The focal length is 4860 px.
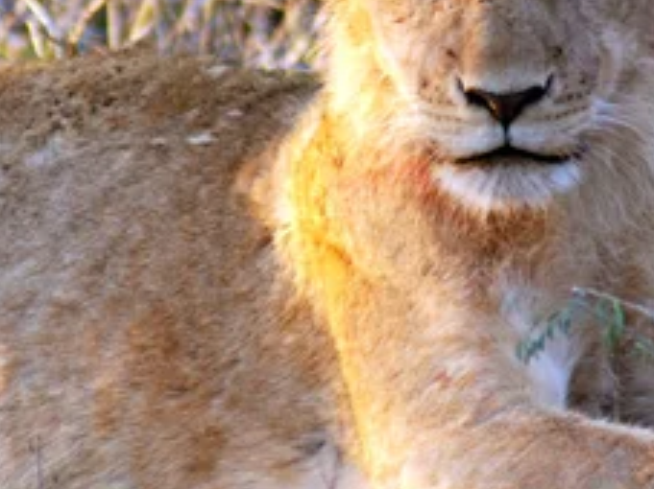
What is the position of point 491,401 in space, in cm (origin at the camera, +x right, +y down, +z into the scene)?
(33, 32, 981)

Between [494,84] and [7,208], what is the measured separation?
274cm

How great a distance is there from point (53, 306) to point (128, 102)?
0.75 metres

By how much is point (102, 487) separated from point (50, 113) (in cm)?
147

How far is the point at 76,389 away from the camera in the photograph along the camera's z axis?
11.3 meters

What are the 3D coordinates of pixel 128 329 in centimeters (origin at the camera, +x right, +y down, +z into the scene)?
(-46, 20, 1126)

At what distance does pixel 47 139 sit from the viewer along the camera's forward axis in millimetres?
12079

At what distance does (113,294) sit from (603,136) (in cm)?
165

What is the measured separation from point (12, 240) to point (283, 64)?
3.47m

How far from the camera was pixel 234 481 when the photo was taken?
1079cm

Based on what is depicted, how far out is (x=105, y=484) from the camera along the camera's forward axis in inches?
434

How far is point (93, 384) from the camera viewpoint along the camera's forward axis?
442 inches

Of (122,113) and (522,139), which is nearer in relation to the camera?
(522,139)

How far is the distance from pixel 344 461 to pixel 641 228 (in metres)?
0.82

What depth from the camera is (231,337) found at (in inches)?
433

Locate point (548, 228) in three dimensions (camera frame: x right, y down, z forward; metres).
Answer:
(0.46, -0.03, 10.13)

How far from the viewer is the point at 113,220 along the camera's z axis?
1162cm

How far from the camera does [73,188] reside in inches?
466

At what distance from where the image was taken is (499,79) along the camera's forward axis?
9431 millimetres

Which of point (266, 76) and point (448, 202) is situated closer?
point (448, 202)
